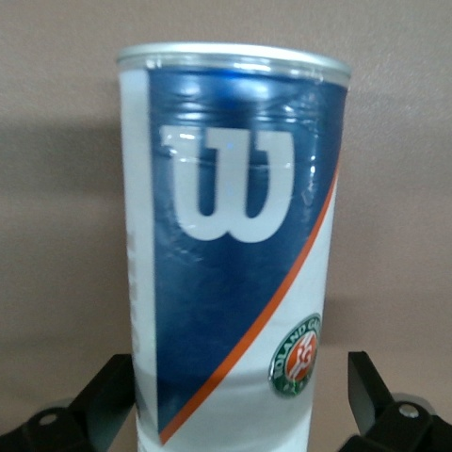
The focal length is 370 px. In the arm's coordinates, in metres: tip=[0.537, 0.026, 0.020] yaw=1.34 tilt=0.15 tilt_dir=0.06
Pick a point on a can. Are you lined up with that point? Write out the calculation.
Can: at (231, 126)
Going straight down, the gripper lands at: (241, 360)
Offset right in the picture ≈ 0.000 m
Offset up in the picture ≈ 0.101 m
Picture right, in the arm's axes = (cos(yaw), sin(yaw)) = (cos(1.34), sin(1.34)) = (0.229, 0.973)
Picture up, in the arm's axes = (-sin(yaw), cos(yaw)) = (-0.973, 0.229)
Move = offset right × picture right + offset up × picture up = 0.000 × (0.229, 0.973) + 0.101 × (-0.973, 0.229) = (-0.098, 0.023) m
New position = tip + move = (0.537, 0.026) + (-0.098, 0.023) = (0.439, 0.049) m
Distance to move = √((-0.098)² + 0.023²) = 0.101 m
Lined up (within 0.02 m)? 0.101 ≥ 0.02, so no
